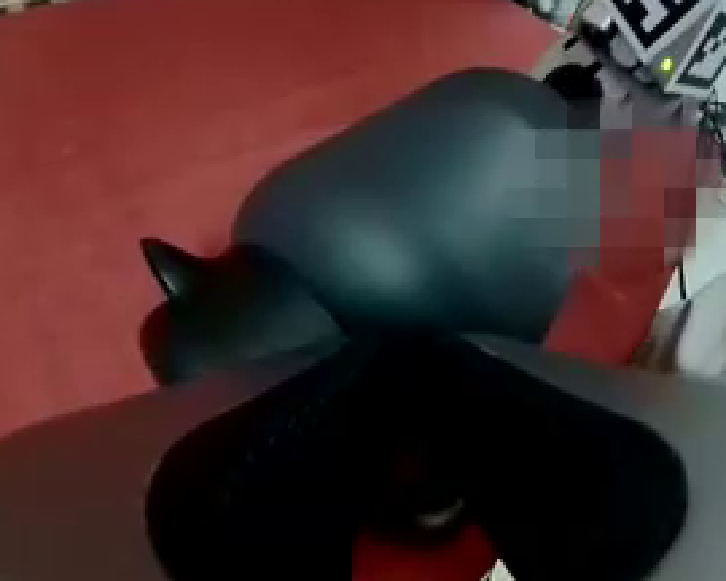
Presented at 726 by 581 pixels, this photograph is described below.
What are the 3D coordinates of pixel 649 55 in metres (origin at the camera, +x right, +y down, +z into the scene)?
(0.168, -0.122, 0.172)

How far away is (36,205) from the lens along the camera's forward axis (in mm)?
236

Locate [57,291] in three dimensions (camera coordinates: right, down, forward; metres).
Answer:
(-0.177, 0.014, 0.221)

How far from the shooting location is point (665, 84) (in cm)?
17.9

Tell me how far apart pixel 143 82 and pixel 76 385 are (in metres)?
0.247

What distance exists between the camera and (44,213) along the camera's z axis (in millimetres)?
236

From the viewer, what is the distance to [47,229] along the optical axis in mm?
232

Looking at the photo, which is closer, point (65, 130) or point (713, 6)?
point (713, 6)

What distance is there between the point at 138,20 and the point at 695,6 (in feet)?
1.600

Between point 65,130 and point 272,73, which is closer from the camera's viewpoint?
point 65,130

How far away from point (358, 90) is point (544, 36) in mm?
375

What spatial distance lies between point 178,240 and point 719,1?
345 mm

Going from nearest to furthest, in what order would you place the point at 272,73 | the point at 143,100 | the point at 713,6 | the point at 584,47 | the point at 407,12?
the point at 713,6 → the point at 584,47 → the point at 143,100 → the point at 272,73 → the point at 407,12

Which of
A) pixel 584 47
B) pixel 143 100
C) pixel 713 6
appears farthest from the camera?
pixel 143 100

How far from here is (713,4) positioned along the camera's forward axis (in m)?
0.127

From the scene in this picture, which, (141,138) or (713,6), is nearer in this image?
(713,6)

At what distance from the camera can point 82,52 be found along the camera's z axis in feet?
0.980

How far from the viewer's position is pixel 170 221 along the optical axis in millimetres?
255

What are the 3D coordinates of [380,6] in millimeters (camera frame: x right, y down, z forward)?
(17, -365, 441)

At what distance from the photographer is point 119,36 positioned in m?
0.318

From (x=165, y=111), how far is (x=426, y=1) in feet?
1.366

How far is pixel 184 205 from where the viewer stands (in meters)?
0.262

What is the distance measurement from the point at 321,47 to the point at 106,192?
0.261 meters
